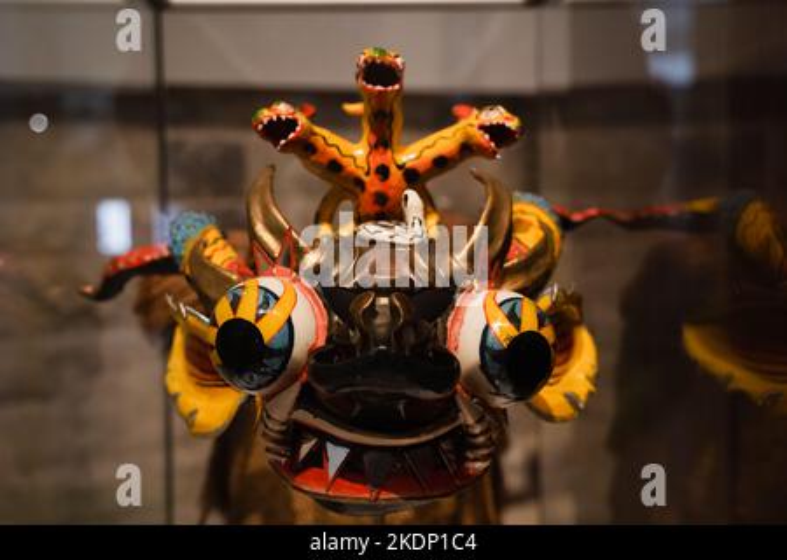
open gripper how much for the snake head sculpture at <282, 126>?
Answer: 3.7 centimetres.
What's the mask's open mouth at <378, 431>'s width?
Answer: 15.2 centimetres.
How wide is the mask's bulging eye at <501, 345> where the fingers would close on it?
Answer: 9.2 centimetres.
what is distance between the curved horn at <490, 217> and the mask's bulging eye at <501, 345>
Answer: 16.6 centimetres.
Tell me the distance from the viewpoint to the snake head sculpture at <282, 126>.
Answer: 108.7 centimetres.
